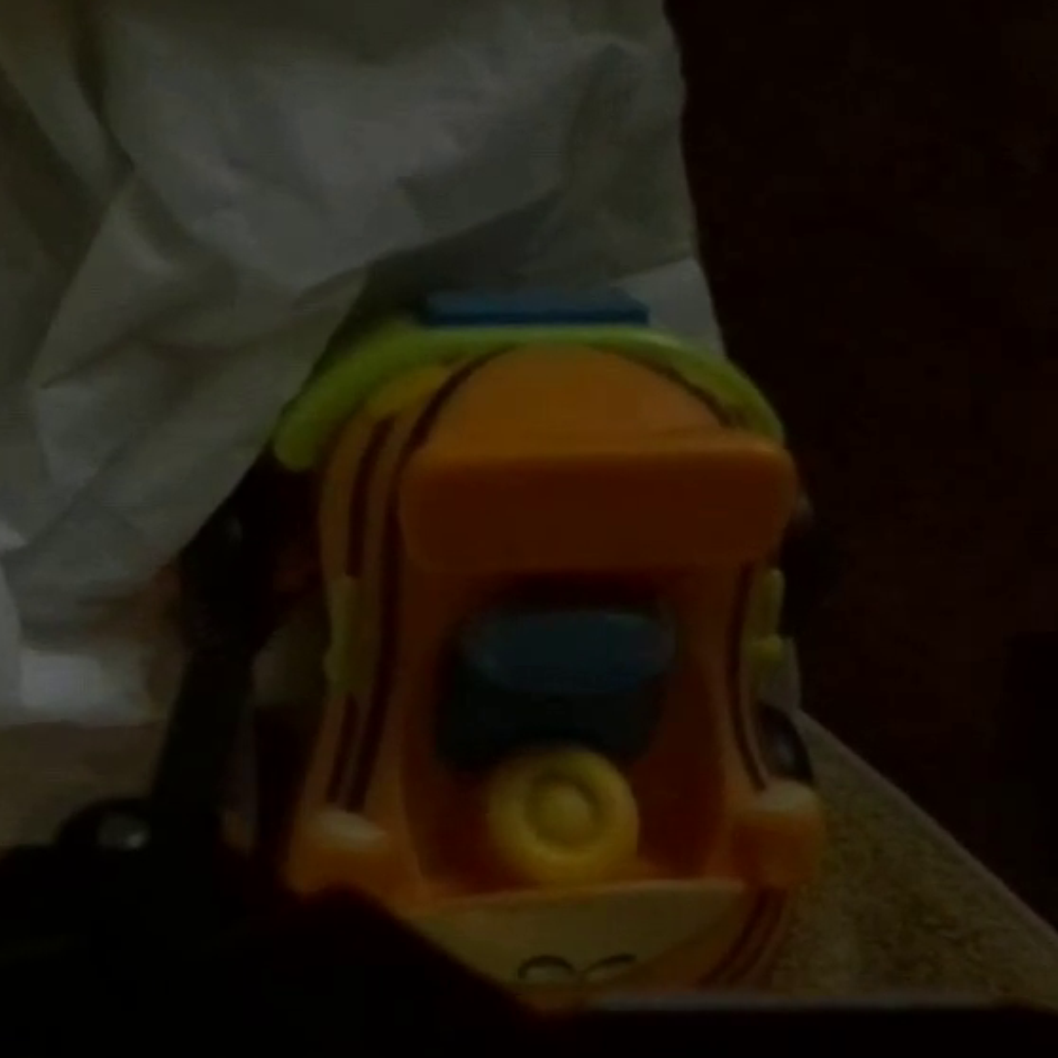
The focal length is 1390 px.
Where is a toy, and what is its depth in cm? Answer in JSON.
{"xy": [554, 795], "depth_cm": 18.3}
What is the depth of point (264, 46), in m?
0.183
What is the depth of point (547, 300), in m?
0.189
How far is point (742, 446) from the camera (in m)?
0.161
